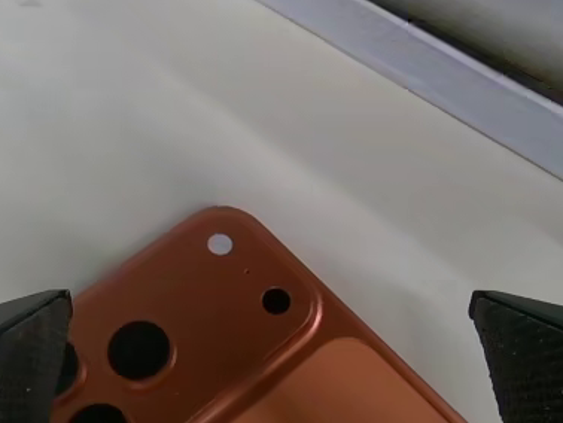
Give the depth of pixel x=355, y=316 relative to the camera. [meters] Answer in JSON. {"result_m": 0.139}
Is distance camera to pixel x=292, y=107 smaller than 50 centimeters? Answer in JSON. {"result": true}
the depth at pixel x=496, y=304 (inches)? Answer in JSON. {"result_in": 3.8}
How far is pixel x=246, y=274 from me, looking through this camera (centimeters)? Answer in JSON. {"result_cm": 14.2}
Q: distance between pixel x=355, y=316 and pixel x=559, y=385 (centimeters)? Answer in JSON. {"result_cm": 6.3}
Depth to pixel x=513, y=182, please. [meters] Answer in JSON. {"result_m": 0.181}
